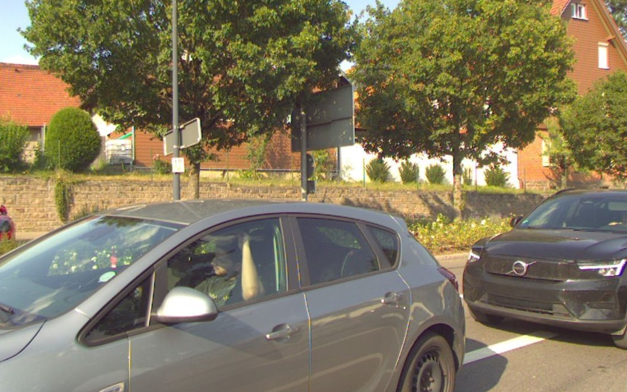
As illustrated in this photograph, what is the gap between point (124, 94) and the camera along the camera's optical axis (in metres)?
12.9

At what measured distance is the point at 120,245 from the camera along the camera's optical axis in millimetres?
3189

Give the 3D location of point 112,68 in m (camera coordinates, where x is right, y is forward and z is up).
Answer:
(-4.13, 12.00, 2.53)

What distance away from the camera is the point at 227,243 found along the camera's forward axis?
3297 mm

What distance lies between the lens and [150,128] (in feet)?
44.1

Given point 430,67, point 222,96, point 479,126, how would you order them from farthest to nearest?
1. point 479,126
2. point 430,67
3. point 222,96

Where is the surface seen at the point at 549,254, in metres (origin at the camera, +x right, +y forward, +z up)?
(2.34, 6.24, -0.56)

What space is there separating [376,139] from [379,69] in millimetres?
2618

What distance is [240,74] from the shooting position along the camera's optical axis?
38.9 feet

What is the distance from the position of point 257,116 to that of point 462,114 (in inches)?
309

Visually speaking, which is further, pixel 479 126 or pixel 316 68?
pixel 479 126

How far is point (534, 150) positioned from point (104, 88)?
28.7 metres

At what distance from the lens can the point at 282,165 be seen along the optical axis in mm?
28582

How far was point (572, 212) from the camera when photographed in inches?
366

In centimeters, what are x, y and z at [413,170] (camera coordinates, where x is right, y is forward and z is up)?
(506, 3134, 124)

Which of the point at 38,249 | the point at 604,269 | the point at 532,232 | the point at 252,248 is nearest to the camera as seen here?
the point at 252,248

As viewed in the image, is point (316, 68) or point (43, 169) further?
point (43, 169)

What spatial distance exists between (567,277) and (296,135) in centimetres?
803

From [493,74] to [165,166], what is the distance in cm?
1400

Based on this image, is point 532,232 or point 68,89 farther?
point 68,89

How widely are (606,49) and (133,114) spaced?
34.5 m

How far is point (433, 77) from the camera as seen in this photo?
17054mm

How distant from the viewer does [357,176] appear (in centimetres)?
3071
